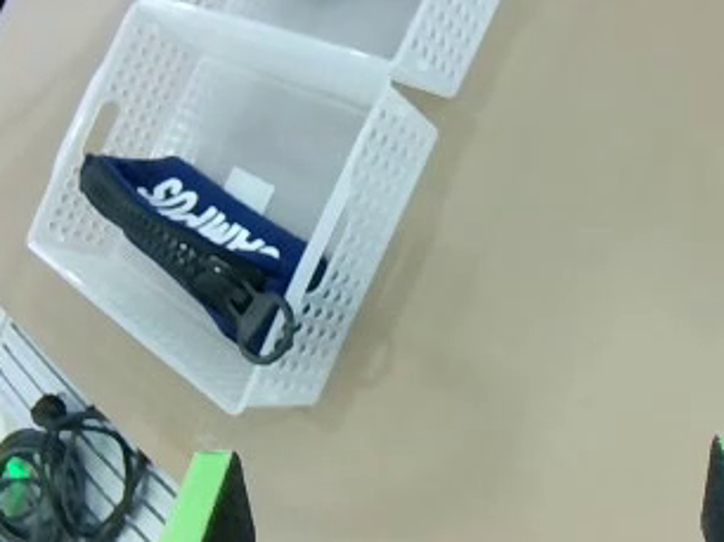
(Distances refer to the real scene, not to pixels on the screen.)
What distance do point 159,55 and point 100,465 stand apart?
0.442 metres

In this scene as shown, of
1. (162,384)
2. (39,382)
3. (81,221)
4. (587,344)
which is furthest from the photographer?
(39,382)

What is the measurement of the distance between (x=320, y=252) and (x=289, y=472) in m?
0.160

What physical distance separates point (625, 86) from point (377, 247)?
0.588 ft

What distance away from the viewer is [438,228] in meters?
0.518

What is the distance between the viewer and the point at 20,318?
778mm

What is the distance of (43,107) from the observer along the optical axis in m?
0.843

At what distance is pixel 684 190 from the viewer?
0.430 m

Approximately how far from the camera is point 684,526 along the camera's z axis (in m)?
0.392

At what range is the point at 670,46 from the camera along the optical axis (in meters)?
0.451

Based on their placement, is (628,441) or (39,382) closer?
(628,441)

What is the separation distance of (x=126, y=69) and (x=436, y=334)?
0.343m

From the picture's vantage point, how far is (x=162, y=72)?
68.2 cm

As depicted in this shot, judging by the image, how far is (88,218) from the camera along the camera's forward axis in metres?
0.684

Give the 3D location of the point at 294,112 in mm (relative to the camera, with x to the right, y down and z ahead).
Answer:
(-50, -114, 613)

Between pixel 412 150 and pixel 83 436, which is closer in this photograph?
pixel 412 150

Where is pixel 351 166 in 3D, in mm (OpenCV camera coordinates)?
(-6, -57, 474)

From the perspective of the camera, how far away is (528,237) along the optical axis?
0.481 m

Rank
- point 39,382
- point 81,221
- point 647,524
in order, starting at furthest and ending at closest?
point 39,382 > point 81,221 > point 647,524

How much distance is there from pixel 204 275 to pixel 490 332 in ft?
0.563

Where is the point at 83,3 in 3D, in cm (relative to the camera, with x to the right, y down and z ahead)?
(-29.9, -27.6, 84.7)

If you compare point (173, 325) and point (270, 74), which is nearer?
point (173, 325)

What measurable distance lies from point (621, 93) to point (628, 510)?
0.230m
